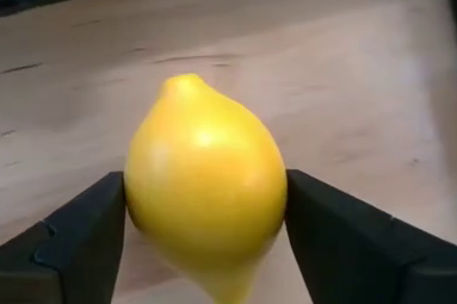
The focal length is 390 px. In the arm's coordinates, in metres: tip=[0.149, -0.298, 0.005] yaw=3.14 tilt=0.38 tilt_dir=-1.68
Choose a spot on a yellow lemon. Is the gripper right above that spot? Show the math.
Yellow lemon: at (205, 180)
Spot straight below the gripper: (210, 183)
Error right in the picture: about -0.005 m
Error up in the picture: about 0.004 m
Picture right, in the arm's axes = (cos(yaw), sin(yaw)) = (cos(3.14), sin(3.14)) = (-1.000, 0.002)
Picture up, in the arm's axes = (-sin(yaw), cos(yaw)) = (-0.002, -1.000)
Move = error right * picture right + error up * picture up = -0.005 * (-1.000, 0.002) + 0.004 * (-0.002, -1.000) = (0.005, -0.004) m
Goal = tip + move = (0.149, -0.298) + (0.005, -0.004) = (0.154, -0.302) m
Length of the move = sqrt(0.005^2 + (-0.004)^2) = 0.006 m
Lined up (within 0.02 m)? 0.006 < 0.02, so yes
